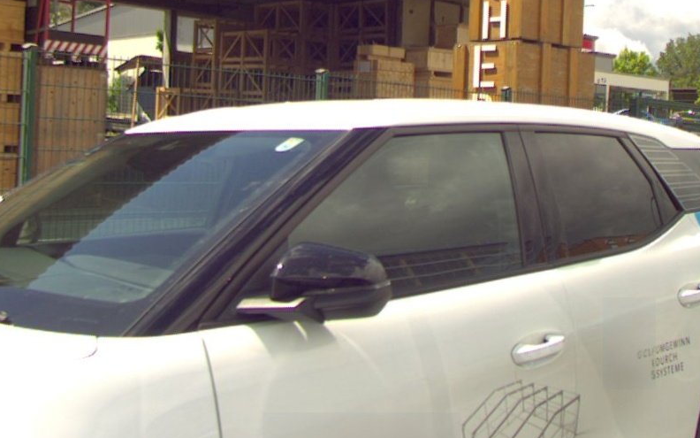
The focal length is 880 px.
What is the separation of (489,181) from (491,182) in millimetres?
20

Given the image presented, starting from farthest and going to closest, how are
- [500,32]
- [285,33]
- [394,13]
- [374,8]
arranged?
[374,8]
[285,33]
[394,13]
[500,32]

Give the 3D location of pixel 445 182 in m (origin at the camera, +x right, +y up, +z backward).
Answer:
(0.28, 0.10, -2.62)

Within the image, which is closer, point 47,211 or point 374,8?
point 47,211

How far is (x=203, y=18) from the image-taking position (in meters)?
26.3

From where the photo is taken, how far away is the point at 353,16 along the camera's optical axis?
25.9 meters

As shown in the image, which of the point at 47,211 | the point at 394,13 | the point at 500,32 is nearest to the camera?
the point at 47,211

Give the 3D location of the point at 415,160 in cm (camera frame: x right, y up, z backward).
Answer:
(19, 16, -255)

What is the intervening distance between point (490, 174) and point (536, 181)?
0.32m

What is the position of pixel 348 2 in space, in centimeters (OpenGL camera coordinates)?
(-6, 605, -2511)

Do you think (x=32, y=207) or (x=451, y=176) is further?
(x=32, y=207)

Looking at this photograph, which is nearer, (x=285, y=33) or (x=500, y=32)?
(x=500, y=32)

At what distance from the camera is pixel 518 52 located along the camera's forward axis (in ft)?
31.9

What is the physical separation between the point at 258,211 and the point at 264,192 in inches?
3.1

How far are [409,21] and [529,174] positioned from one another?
17.0 metres

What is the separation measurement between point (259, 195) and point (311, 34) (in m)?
21.9

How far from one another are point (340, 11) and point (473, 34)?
17.3m

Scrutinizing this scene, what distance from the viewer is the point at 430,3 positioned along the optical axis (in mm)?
19505

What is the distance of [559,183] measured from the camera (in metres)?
2.66

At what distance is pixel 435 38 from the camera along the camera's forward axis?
19.7 meters

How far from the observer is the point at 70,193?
2.76 meters

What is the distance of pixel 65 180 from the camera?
2559mm

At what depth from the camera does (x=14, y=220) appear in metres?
2.65
